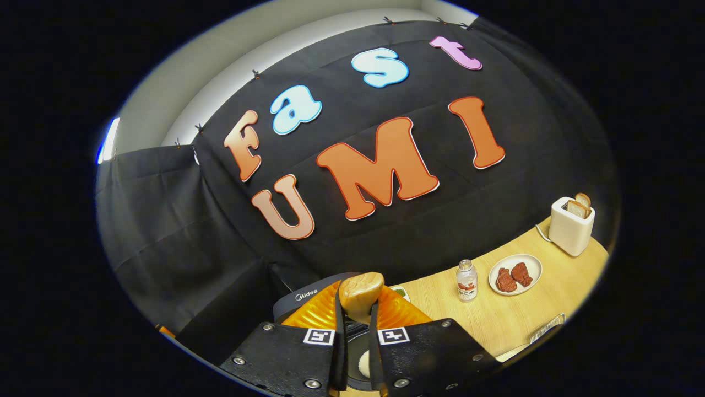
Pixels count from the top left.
How far does the wooden spoon at pixel <361, 293> lie from the point of view of this shot?

Roughly 100 millimetres.

Which is farther away in this picture, the small bottle at pixel <466, 279> or the spot at <265, 230>?

The spot at <265, 230>, by depth.

What's the depth of the spot at <423, 171> in this frame?

The depth is 553 millimetres.

